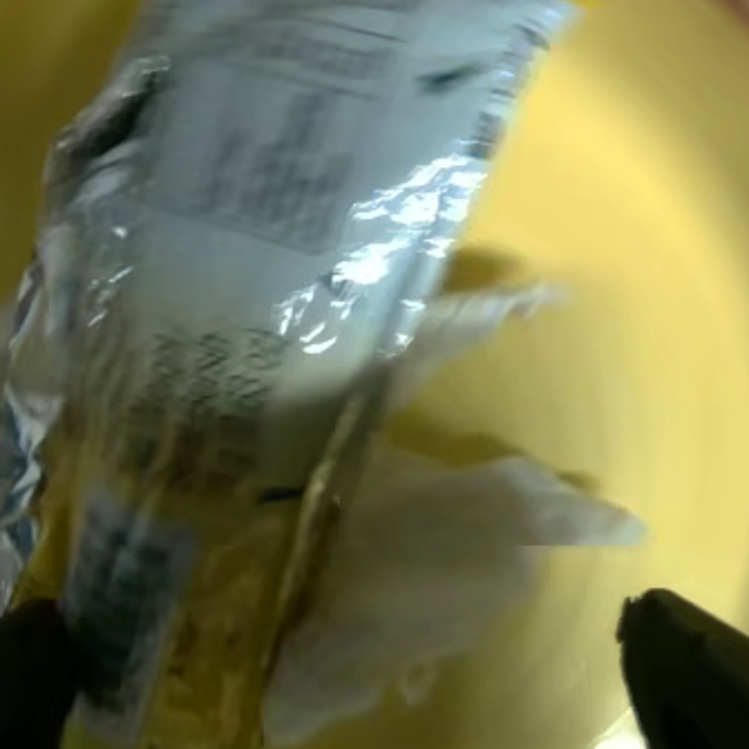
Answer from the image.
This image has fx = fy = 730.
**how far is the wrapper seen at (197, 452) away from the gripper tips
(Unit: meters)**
0.033 m in a straight line.

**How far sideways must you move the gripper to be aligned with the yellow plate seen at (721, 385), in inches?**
2.4 in to the right or so.

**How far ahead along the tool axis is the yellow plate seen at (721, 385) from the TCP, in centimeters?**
3.2 cm forward.

